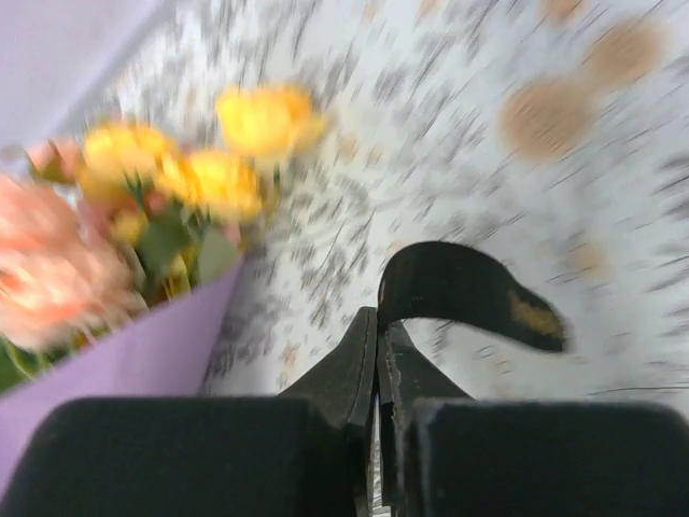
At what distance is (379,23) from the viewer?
0.259 meters

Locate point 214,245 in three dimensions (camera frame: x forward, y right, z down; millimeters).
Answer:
(266, -72, -7)

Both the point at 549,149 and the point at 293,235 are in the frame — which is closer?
the point at 549,149

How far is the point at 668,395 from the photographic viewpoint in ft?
0.575

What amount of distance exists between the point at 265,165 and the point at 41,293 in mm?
128

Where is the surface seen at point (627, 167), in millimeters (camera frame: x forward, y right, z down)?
(187, 119, -38)

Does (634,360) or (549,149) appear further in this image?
(549,149)

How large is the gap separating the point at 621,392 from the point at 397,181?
0.478 feet

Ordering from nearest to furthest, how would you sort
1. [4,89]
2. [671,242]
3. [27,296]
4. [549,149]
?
[671,242], [549,149], [27,296], [4,89]

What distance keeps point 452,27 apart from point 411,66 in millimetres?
28

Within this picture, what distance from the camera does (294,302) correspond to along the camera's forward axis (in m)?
0.286

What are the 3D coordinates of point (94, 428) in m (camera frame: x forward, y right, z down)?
(0.034, -0.017, 0.012)

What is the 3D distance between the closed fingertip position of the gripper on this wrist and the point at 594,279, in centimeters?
10.7

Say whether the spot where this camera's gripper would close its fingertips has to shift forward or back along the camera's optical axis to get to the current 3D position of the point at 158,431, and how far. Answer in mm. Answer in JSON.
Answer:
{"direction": "back", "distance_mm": 116}

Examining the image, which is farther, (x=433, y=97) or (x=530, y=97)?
(x=433, y=97)

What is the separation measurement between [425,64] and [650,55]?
4.11 inches

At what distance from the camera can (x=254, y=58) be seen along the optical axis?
31.2 cm

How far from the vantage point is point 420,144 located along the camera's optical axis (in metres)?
0.242

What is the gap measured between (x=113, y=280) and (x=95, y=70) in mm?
259

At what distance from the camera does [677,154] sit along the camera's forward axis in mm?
176

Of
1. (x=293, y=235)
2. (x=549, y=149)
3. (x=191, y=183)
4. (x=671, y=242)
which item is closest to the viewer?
(x=671, y=242)

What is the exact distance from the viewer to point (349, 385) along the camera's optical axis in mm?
85

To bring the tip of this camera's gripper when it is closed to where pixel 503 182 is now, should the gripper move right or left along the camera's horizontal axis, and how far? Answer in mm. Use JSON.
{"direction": "right", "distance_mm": 65}

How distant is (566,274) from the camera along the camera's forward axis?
19.9 centimetres

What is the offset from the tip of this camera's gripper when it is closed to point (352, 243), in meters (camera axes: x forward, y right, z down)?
(0.115, -0.006, -0.028)

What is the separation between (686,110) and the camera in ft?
0.575
